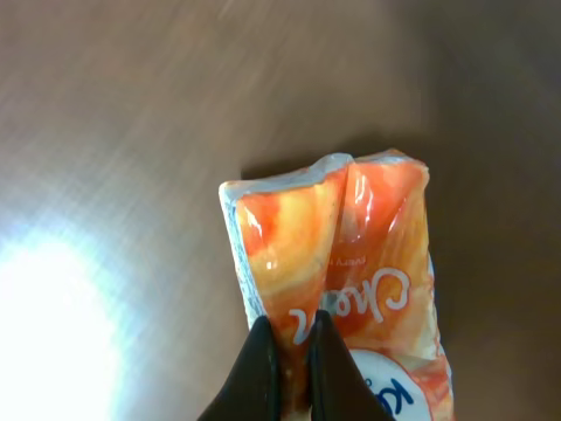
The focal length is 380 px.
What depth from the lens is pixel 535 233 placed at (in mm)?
119

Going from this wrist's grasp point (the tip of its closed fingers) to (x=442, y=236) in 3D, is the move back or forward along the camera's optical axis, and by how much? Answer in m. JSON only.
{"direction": "forward", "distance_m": 0.021}

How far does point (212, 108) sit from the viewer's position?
4.14 inches

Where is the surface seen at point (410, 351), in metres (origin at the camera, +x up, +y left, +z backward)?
(-0.037, -0.034, -0.098)

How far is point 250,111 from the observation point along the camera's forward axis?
106mm

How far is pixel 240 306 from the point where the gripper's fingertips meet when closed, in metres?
0.023

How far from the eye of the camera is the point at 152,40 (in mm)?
102

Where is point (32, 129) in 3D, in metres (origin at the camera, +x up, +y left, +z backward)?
(0.022, 0.066, -0.101)

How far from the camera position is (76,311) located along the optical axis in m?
0.108

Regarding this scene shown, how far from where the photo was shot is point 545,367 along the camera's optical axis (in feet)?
0.410

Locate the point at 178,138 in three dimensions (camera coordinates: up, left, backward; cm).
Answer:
(2.0, 2.8, -10.5)

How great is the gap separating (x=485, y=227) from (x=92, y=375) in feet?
0.414

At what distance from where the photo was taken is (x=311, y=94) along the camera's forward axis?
4.23 inches

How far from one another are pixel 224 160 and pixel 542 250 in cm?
10.5

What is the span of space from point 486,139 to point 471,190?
0.052ft

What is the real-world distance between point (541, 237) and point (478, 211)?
0.024m

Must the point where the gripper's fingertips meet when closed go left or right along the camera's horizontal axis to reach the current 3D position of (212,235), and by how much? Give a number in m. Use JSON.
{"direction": "left", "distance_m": 0.021}

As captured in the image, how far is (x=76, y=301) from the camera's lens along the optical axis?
0.107 metres

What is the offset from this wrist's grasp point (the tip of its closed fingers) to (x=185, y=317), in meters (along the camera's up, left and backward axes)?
(0.003, 0.029, -0.016)

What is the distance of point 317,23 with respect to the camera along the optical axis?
4.15 inches

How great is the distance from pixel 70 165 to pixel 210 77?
1.77 inches

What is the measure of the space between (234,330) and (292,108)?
0.220 feet
